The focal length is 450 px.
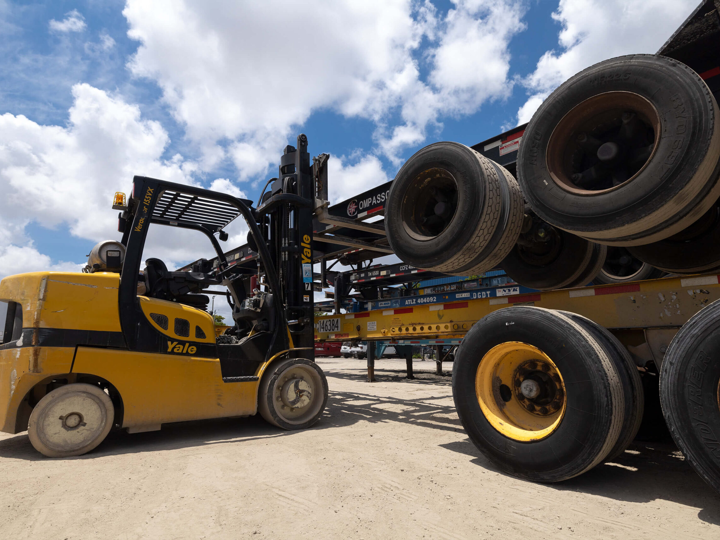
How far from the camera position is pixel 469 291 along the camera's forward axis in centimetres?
572

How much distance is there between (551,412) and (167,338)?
3788 millimetres

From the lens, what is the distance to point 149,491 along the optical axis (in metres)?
3.12

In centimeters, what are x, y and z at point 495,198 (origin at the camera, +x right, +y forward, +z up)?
(118, 395, 62)

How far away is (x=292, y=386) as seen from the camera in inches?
222

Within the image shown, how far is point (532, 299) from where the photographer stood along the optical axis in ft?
13.9

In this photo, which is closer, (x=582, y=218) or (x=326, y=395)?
(x=582, y=218)

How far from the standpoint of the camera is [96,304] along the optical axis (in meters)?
4.42

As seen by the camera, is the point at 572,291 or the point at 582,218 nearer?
the point at 582,218

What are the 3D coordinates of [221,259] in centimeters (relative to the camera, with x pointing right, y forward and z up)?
(-201, 653, 15)

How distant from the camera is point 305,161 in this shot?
708 cm

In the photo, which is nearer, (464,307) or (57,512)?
(57,512)

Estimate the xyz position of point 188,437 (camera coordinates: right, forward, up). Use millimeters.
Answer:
(-1938, 5055, -1892)

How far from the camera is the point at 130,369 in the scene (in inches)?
177

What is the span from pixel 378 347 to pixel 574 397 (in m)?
17.2

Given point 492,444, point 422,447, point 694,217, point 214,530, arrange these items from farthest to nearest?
point 422,447 → point 492,444 → point 694,217 → point 214,530

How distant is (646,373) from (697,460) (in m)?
1.20

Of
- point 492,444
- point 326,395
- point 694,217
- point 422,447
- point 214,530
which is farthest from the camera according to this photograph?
point 326,395

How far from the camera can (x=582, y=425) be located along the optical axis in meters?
3.10

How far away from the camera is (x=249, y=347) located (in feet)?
18.0

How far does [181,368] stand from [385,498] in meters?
2.81

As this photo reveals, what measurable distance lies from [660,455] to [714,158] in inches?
110

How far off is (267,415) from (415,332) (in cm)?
210
